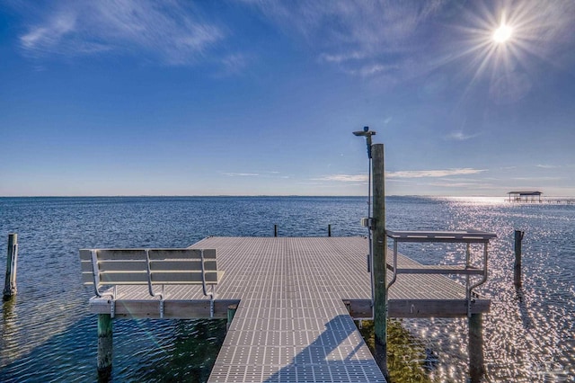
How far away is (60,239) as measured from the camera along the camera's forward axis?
2561 cm

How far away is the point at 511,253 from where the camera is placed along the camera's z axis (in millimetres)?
20578

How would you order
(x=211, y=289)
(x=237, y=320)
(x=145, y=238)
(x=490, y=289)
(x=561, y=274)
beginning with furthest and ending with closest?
(x=145, y=238) → (x=561, y=274) → (x=490, y=289) → (x=211, y=289) → (x=237, y=320)

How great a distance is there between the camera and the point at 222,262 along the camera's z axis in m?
10.3

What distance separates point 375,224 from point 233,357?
334 centimetres

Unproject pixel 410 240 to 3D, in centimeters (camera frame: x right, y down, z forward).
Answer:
(216, 86, 505)

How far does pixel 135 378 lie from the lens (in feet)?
21.3

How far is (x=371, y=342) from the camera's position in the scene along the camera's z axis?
833cm

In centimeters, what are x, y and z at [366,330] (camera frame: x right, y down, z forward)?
(245, 432, 893)

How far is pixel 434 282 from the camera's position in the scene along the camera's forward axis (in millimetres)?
7797

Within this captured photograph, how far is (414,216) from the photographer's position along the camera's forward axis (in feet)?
184

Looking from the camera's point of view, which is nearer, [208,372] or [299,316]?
[299,316]

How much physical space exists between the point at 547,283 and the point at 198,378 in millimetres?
16134

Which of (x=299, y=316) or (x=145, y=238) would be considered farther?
(x=145, y=238)

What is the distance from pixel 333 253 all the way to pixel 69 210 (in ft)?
273

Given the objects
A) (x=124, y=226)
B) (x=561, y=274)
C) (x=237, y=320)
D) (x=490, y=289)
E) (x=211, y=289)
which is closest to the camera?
(x=237, y=320)

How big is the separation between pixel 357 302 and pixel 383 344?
91 centimetres

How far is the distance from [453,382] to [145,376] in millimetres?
6967

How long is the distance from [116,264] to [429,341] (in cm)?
841

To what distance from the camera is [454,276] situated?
14.4 meters

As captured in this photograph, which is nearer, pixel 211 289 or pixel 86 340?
pixel 211 289

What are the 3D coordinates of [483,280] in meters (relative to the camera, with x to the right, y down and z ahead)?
(3.64, 1.64, 5.32)

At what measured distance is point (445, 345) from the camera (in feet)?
26.2
